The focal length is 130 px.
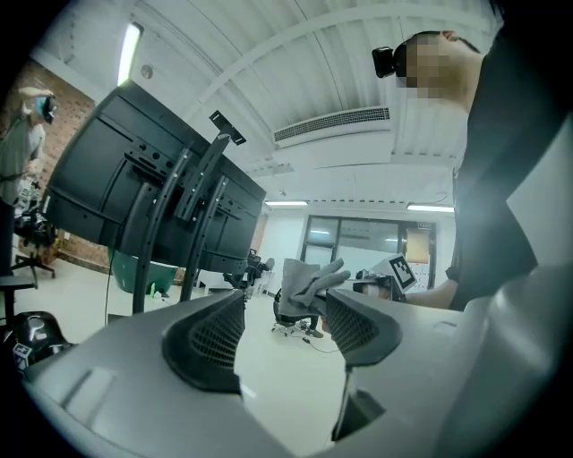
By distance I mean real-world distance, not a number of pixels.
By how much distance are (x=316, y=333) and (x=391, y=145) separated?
2.913 meters

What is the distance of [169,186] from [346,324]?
63.6 centimetres

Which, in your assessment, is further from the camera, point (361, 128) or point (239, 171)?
point (361, 128)

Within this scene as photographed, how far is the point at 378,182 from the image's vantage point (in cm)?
230.7

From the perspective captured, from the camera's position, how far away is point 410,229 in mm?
2757

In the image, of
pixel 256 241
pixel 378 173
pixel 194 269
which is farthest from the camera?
pixel 256 241

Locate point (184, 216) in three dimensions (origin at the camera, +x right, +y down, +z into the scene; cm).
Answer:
(-44.5, -4.2, 51.9)

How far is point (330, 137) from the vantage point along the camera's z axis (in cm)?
141.0

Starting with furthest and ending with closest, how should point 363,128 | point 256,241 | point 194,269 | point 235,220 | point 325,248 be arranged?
point 256,241 > point 325,248 > point 363,128 > point 235,220 > point 194,269

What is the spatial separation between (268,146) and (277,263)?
316.2 cm

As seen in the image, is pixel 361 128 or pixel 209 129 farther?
pixel 209 129

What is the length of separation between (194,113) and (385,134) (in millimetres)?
2633

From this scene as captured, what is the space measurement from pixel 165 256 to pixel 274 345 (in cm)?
181.8

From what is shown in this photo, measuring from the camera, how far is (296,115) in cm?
148.2

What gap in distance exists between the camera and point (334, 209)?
3.707 metres

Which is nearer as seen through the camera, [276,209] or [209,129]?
[209,129]

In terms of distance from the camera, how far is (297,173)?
2728mm

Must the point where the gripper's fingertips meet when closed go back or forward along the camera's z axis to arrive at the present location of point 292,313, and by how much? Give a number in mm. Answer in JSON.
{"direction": "forward", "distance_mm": 55}

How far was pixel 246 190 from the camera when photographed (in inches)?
37.25

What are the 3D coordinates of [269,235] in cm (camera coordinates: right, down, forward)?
(-55.1, 34.4, 451.6)

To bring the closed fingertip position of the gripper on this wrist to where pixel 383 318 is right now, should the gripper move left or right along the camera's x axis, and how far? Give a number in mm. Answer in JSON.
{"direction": "right", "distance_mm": 36}

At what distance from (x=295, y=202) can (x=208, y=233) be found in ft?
8.745

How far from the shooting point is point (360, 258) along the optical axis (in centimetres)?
324.7

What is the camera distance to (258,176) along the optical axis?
9.646 feet

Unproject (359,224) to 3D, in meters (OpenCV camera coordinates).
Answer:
(2.092, -0.041, 3.543)

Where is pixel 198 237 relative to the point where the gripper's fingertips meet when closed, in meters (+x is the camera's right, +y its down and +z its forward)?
(-0.401, 0.001, 0.440)

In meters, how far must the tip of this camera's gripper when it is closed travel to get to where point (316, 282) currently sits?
0.063
